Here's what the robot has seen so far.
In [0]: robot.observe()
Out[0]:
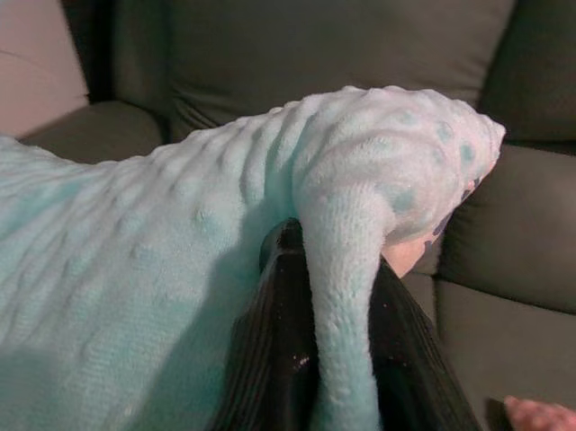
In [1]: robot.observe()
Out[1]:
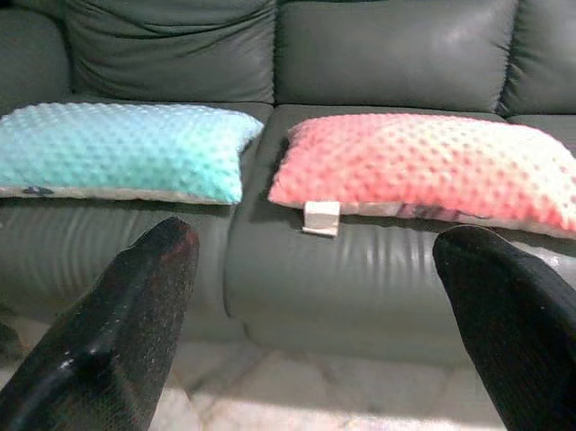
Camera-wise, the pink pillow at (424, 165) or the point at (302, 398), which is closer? pink pillow at (424, 165)
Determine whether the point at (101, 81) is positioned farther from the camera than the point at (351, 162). Yes
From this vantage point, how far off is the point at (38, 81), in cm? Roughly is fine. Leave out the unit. 82
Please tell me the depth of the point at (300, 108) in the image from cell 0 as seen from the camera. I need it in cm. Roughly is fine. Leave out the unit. 14
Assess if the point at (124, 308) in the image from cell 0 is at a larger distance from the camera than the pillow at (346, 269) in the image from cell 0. Yes
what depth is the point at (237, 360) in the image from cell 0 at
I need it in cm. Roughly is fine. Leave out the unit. 6
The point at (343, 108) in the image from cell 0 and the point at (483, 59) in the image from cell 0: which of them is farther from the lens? point at (483, 59) in the image from cell 0
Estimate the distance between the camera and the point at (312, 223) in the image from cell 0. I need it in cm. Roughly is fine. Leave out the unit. 7
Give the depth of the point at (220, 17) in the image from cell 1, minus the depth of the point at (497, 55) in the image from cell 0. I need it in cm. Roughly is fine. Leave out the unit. 31
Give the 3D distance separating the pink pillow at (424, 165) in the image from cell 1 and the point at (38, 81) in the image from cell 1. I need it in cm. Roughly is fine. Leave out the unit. 85
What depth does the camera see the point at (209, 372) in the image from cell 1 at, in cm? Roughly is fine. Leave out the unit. 80
